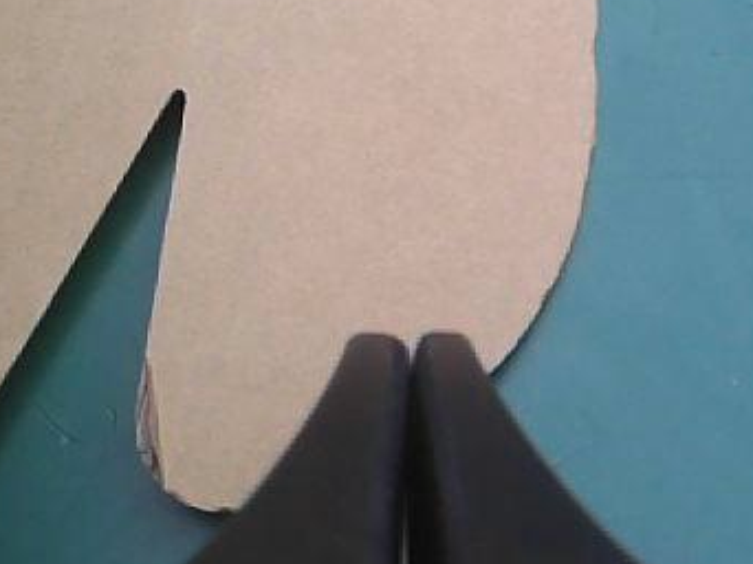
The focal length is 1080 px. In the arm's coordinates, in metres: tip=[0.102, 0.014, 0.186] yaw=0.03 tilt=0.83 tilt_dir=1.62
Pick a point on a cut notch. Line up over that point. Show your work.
Cut notch: pixel (144, 232)
Spot straight below the gripper: (406, 531)
Gap right in the picture: about -0.061 m
Gap up in the picture: about 0.063 m
Picture right, in the arm's axes = (cos(yaw), sin(yaw)) = (cos(0.03), sin(0.03)) = (1.000, 0.030)
Picture up, in the arm's axes = (-sin(yaw), cos(yaw)) = (-0.030, 1.000)
Move = gap right * picture right + gap up * picture up = -0.061 * (1.000, 0.030) + 0.063 * (-0.030, 1.000) = (-0.063, 0.061) m
New position = tip + move = (0.102, 0.014) + (-0.063, 0.061) = (0.039, 0.075) m
Distance to move = sqrt((-0.063)^2 + 0.061^2) = 0.088 m
Lined up already (within 0.02 m)? 0.088 >= 0.02, so no
